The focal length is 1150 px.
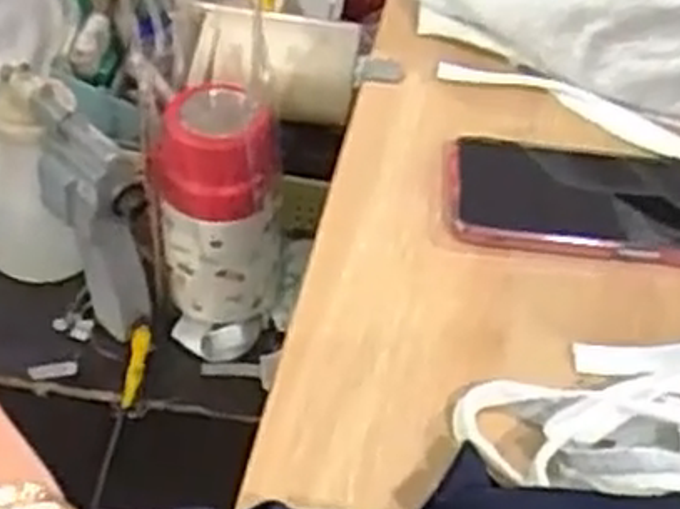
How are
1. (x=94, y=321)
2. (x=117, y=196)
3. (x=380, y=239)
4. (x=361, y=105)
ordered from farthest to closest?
(x=94, y=321)
(x=117, y=196)
(x=361, y=105)
(x=380, y=239)

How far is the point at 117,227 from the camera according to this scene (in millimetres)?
921

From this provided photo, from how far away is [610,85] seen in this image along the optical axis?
662 mm

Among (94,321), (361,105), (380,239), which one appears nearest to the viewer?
(380,239)

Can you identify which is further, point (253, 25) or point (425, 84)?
point (253, 25)

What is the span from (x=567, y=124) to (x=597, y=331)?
150mm

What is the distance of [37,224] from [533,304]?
522mm

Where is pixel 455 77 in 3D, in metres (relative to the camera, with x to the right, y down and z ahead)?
(0.070, -0.108, 0.693)

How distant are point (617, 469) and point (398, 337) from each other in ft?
0.428

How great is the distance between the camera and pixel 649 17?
0.625m

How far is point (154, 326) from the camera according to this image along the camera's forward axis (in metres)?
0.984

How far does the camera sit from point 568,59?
660 millimetres

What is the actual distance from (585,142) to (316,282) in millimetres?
186

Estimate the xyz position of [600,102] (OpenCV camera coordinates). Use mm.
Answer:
(154, -90, 669)

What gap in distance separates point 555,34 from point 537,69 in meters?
0.028

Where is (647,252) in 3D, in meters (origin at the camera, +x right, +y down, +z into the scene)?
(0.161, -0.001, 0.600)

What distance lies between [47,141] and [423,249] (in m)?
0.404

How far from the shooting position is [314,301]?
0.553 m

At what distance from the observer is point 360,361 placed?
21.10 inches

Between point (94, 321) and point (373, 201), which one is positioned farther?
point (94, 321)

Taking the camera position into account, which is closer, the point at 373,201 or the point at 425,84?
the point at 373,201

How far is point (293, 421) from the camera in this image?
0.495 meters

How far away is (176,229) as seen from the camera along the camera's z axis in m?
0.928
